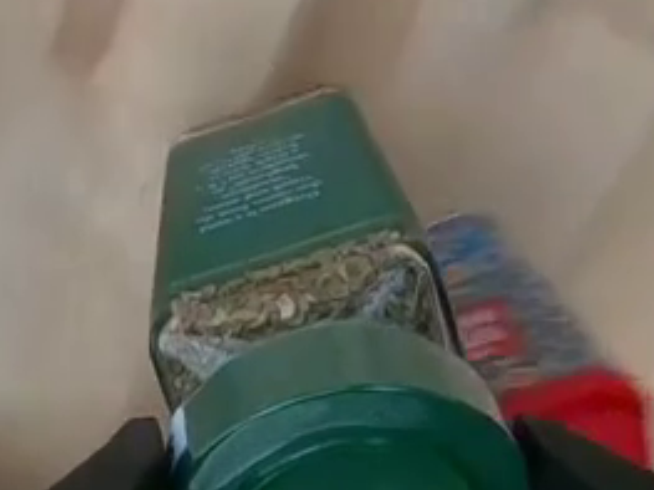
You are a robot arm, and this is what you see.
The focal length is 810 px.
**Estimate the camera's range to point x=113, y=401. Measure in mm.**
Roughly 218 mm

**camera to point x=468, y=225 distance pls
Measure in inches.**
Roughly 8.2 in

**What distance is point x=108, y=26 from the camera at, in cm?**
Roughly 17.6 cm

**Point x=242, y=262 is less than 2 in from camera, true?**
No

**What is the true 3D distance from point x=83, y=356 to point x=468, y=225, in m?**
Roughly 0.107 m

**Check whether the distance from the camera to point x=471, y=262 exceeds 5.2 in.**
Yes

